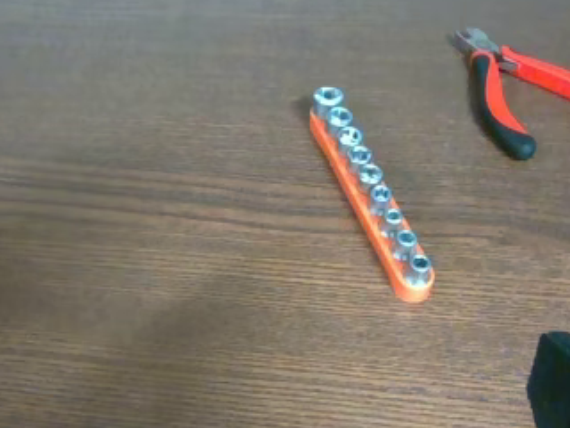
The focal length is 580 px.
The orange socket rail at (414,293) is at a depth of 24.1 cm.
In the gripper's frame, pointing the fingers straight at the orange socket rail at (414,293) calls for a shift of 6.9 cm right and 8.4 cm down.
